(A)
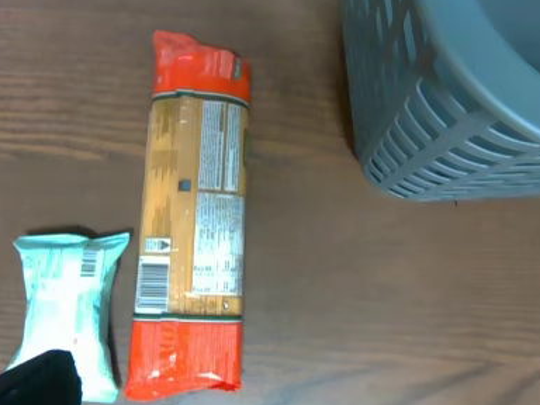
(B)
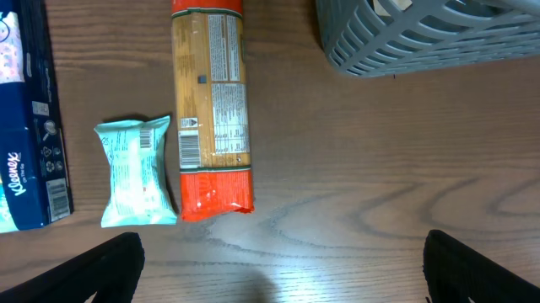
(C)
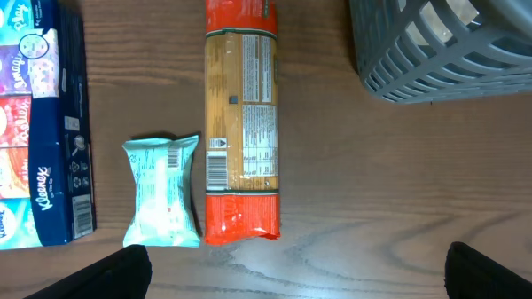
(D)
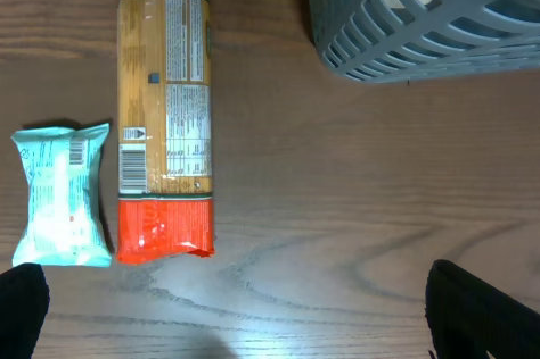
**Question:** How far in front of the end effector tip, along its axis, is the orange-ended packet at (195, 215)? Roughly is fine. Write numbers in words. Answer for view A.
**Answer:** Two hundred fifty-one millimetres

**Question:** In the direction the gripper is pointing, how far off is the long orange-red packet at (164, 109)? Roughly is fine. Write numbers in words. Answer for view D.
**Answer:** Two hundred thirty-three millimetres

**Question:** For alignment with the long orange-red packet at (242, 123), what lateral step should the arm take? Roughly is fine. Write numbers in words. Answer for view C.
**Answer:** Left by forty-eight millimetres

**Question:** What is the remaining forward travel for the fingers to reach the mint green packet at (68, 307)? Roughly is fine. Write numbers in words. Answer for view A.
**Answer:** Two hundred millimetres

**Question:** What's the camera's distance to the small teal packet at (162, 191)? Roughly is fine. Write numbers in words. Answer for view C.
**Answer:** Three hundred sixteen millimetres

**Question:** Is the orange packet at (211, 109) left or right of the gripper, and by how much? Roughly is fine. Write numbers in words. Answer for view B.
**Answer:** Left by sixty-eight millimetres

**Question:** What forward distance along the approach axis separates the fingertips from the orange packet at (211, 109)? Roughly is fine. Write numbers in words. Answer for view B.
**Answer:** Two hundred twenty-eight millimetres

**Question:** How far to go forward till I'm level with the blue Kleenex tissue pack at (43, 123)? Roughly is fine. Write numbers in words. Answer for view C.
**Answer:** Two hundred eight millimetres

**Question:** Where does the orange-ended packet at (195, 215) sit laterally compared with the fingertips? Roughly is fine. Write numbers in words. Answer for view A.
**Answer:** Left by seventy-seven millimetres

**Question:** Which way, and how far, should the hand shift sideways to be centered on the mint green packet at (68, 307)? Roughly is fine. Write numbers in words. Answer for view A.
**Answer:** Left by one hundred sixty-seven millimetres

